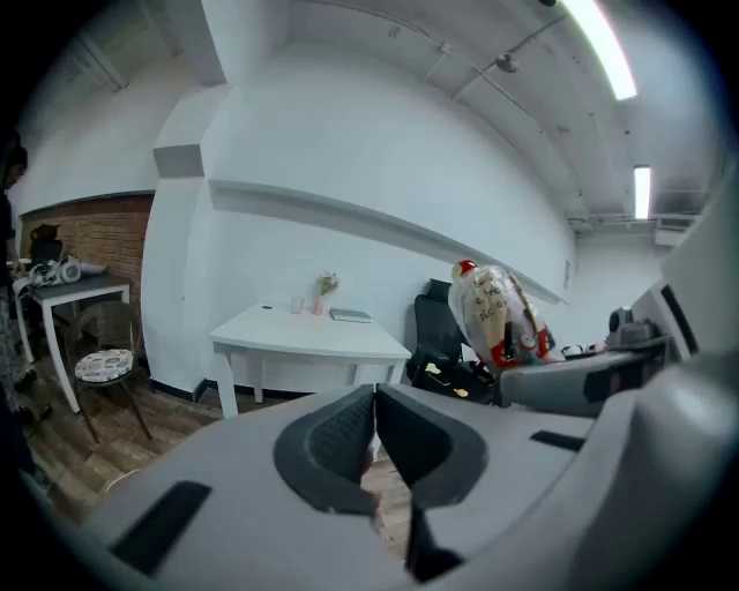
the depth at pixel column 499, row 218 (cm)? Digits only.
144.1
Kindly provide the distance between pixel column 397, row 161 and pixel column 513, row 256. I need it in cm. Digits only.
155.5
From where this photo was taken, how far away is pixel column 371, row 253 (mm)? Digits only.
1256
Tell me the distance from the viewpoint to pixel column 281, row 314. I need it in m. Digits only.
0.939
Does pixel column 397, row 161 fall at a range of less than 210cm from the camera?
Yes.
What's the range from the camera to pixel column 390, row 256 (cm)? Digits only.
130.3
